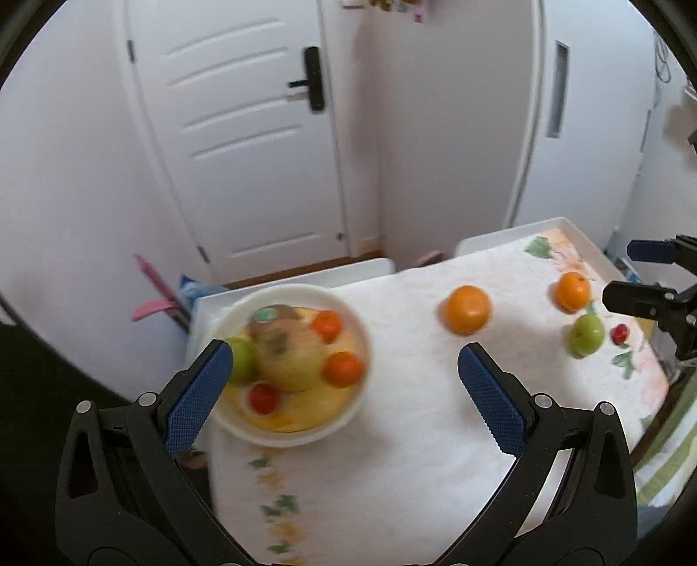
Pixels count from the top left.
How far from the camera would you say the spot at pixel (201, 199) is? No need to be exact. 105 centimetres
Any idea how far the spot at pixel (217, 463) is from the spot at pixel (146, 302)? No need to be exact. 80 centimetres
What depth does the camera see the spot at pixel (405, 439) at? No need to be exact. 22 centimetres
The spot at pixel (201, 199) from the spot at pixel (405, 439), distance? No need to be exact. 119 centimetres
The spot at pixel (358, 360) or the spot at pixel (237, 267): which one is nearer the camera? the spot at pixel (358, 360)
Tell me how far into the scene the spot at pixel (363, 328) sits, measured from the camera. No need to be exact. 28 centimetres
